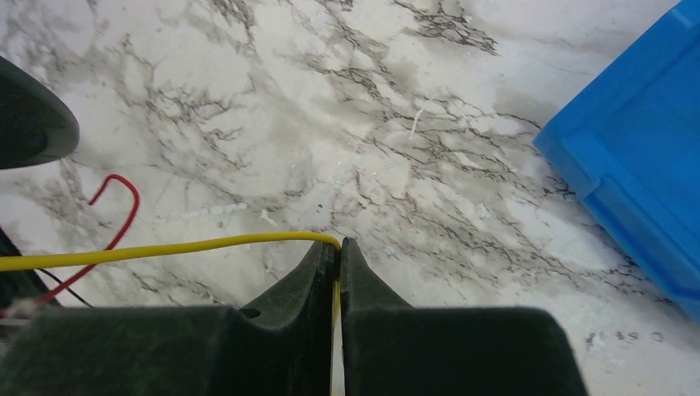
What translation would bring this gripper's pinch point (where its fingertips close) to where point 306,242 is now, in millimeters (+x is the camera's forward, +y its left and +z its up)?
(117, 29, -13)

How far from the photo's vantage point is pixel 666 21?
136mm

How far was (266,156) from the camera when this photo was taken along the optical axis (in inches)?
11.31

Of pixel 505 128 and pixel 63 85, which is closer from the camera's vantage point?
pixel 505 128

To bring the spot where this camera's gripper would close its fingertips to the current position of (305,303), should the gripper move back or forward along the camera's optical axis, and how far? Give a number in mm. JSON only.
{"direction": "back", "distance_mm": 68}

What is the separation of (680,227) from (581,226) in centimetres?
6.0

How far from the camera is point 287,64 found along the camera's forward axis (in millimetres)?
298

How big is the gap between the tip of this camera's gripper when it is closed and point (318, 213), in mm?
121

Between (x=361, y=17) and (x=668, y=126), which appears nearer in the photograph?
(x=668, y=126)

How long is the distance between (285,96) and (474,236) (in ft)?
0.60

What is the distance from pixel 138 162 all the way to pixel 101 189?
0.04m

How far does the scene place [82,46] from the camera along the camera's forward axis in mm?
358

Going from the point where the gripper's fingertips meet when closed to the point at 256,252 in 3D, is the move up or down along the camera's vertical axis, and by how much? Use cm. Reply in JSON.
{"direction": "down", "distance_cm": 2.1}

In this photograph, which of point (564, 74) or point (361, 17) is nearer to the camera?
point (564, 74)

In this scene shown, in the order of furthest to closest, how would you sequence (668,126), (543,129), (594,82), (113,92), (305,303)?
(113,92) → (668,126) → (543,129) → (594,82) → (305,303)

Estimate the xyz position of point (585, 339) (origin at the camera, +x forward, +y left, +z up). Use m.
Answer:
(0.215, -0.142, -0.085)

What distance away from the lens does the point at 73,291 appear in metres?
0.31

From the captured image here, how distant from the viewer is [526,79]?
9.92 inches

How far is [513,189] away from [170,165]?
0.27 m

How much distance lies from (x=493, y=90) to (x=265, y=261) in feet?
0.69

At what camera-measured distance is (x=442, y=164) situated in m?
0.25

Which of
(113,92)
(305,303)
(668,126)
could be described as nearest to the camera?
(305,303)

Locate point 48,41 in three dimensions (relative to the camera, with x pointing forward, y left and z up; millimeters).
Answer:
(371, 318, 166)

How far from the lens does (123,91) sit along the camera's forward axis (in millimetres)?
335

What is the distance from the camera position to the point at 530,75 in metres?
0.25

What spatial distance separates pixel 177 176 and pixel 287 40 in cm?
14.9

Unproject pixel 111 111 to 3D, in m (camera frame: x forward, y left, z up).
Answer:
(0.334, 0.227, 0.083)
